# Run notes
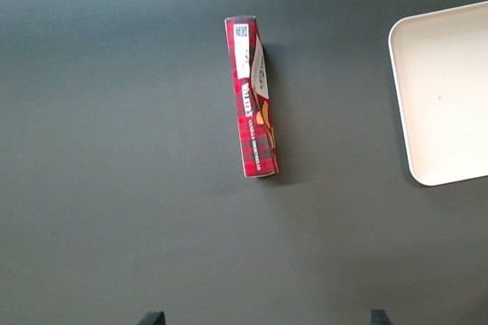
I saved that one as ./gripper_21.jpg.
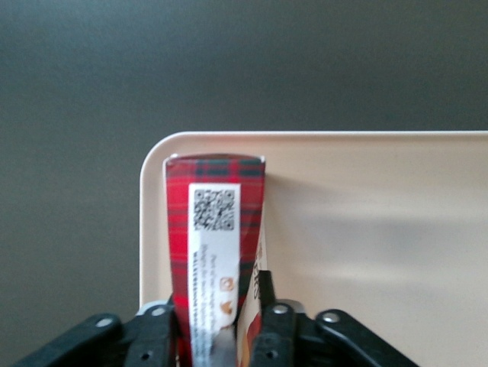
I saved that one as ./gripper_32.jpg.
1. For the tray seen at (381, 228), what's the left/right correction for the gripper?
0.110 meters right
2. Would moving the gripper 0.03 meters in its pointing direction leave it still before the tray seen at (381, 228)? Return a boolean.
true
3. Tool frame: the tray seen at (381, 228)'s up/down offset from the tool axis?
0.014 meters up
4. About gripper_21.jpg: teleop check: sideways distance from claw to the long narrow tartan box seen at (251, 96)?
0.038 meters left
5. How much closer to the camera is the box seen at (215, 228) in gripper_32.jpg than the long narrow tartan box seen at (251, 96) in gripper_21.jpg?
0.355 meters
